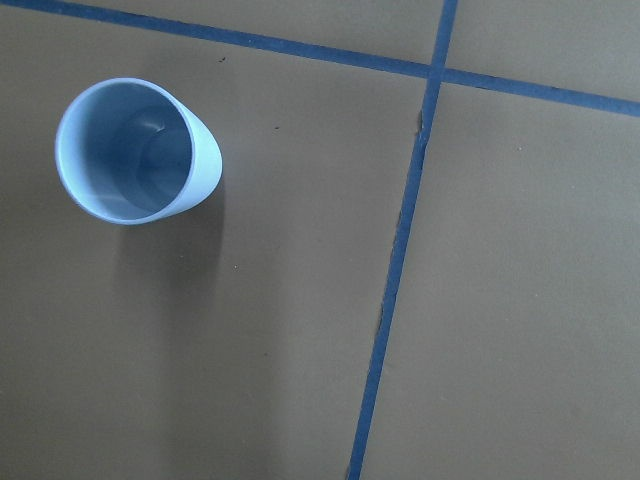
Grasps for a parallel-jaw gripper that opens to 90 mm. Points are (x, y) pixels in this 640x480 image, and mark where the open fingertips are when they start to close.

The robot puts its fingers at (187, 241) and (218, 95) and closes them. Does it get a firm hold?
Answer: No

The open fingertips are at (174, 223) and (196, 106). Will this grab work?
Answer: Yes

